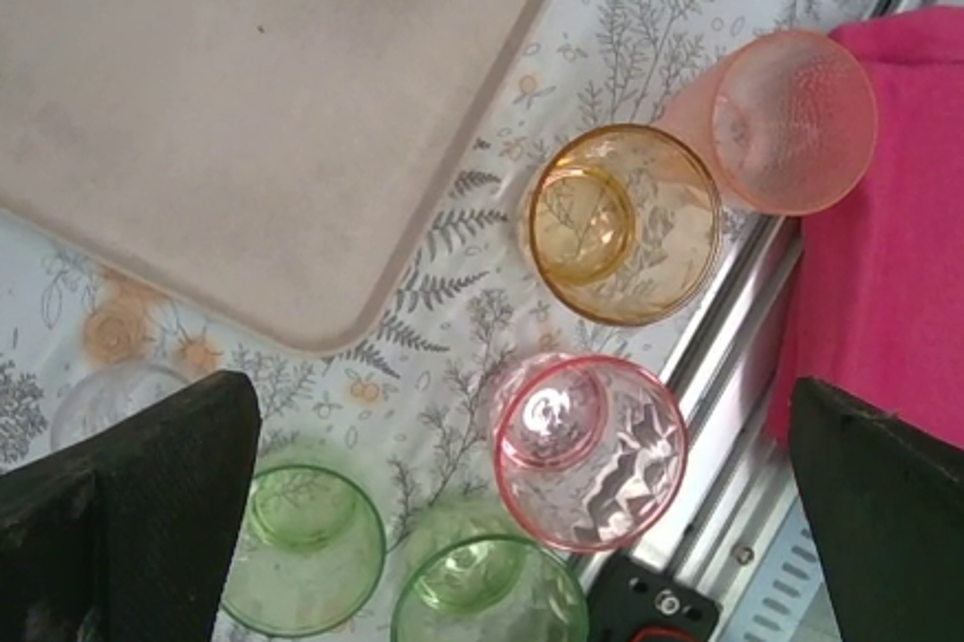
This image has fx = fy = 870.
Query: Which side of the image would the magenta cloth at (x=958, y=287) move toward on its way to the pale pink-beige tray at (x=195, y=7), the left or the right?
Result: left
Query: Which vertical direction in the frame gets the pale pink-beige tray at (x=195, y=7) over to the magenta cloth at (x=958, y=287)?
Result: down
